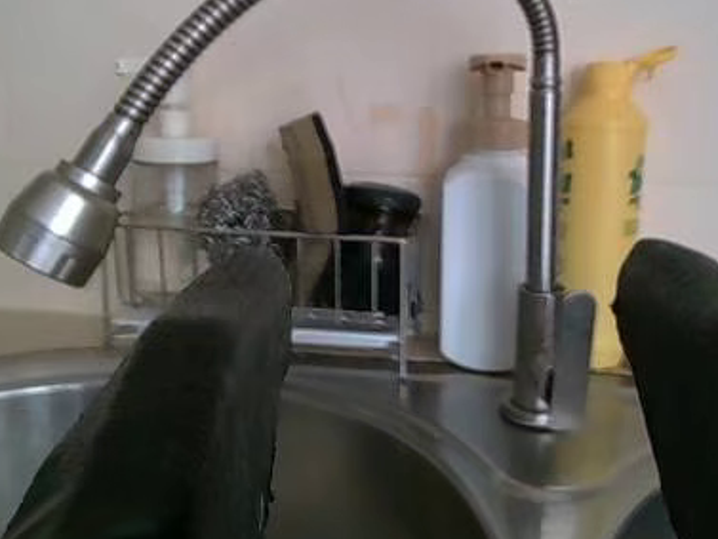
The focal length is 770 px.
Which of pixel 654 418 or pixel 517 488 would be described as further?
pixel 517 488

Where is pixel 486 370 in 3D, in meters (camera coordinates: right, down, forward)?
(0.078, 0.061, 0.472)

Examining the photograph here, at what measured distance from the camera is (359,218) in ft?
1.546

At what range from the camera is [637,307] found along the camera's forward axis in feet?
0.313

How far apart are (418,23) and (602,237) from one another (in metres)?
0.182

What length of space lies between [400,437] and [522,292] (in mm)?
100

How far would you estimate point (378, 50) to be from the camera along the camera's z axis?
0.505 m

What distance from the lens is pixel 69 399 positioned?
474 mm

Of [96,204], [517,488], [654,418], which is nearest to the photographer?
[654,418]

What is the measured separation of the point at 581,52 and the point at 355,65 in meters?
0.147

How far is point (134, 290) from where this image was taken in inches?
21.06

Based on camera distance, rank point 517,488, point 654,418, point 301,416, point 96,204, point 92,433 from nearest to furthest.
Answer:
1. point 92,433
2. point 654,418
3. point 96,204
4. point 517,488
5. point 301,416

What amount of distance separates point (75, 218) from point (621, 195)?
30.7 centimetres

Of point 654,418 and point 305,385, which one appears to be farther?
point 305,385

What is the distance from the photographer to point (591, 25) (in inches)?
18.57

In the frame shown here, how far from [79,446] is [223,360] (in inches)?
0.52

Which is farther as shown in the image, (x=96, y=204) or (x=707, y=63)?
(x=707, y=63)

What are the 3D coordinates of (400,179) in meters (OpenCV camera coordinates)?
(0.028, -0.061, 0.517)

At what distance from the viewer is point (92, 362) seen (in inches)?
19.37

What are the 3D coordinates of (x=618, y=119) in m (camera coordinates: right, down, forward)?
(0.153, -0.089, 0.445)

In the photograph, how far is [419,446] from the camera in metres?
0.405

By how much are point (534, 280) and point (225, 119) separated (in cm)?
25.0

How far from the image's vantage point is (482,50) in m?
0.491
